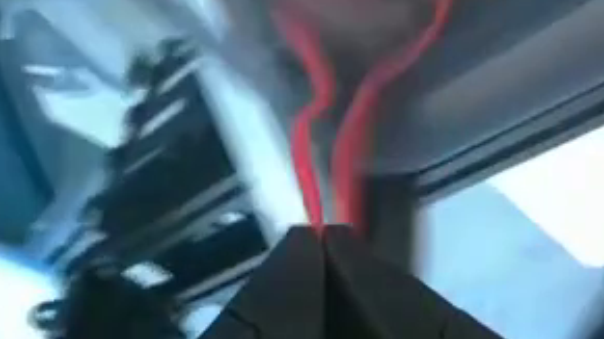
How far apart, point to point, are the point at (x=387, y=277) and the point at (x=270, y=296) (mm)?
Answer:
16
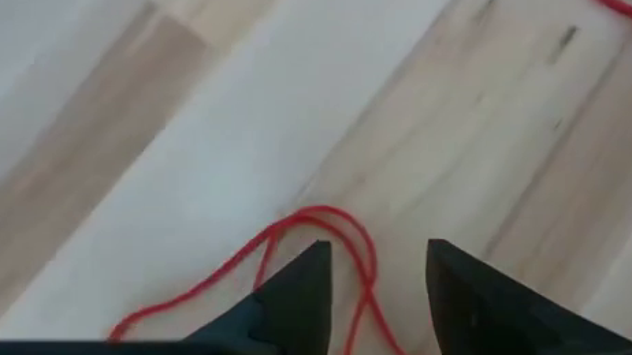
How far apart, point to point, are the point at (x=211, y=124) and the point at (x=569, y=280) (mm)?
Answer:
117
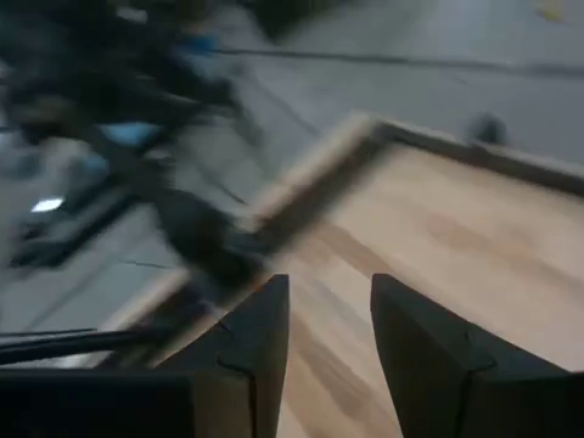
How far apart, point to point, are the point at (x=275, y=29) and the point at (x=430, y=61) (mm)?
Answer:
2765
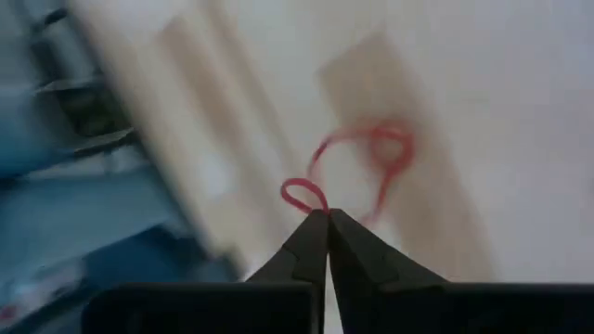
How far apart, point to point, are the point at (x=189, y=272) and the point at (x=356, y=180) (mm)?
Answer:
164
